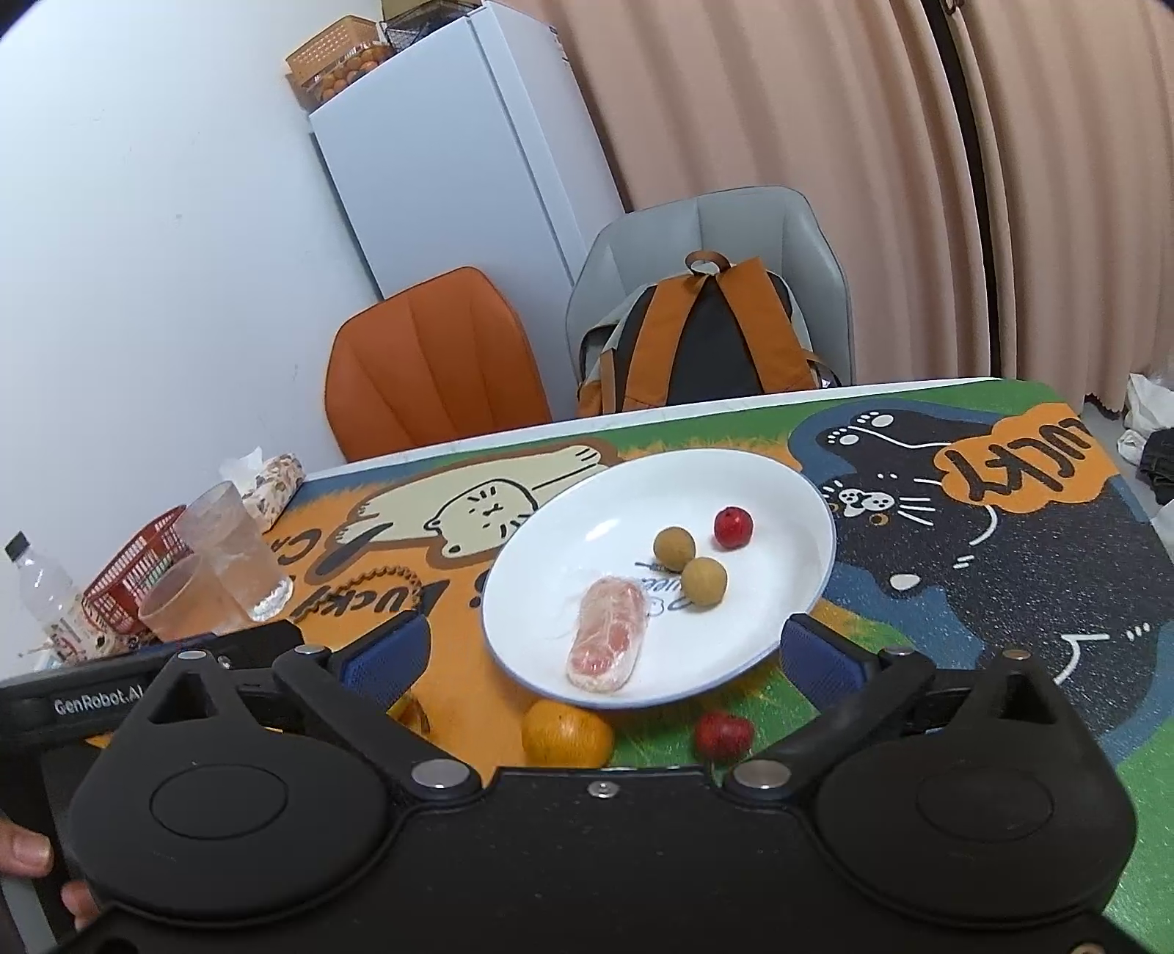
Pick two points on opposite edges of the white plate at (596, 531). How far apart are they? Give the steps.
Actual span ≈ 20.1 cm
Edges: (486, 634), (832, 523)
Span in the image = √((832 - 486)² + (634 - 523)²) = 363 px
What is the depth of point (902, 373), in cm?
144.4
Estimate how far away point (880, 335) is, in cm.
140.0
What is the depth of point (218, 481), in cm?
84.1
